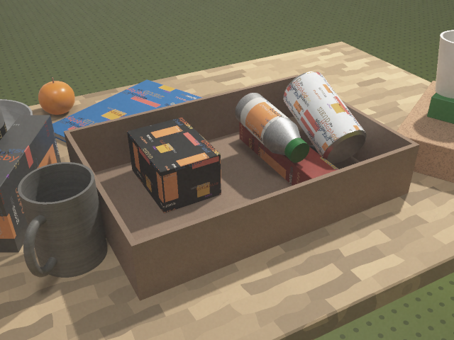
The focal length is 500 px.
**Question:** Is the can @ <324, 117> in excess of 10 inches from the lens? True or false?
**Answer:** True.

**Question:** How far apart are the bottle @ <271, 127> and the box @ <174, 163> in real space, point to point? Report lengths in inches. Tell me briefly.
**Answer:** roughly 5.4 inches

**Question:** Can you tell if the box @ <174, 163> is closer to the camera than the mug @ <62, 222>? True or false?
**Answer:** False.

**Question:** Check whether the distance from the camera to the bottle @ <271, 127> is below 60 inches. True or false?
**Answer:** True.

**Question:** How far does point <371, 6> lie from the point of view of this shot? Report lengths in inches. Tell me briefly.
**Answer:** It's about 165.6 inches away.

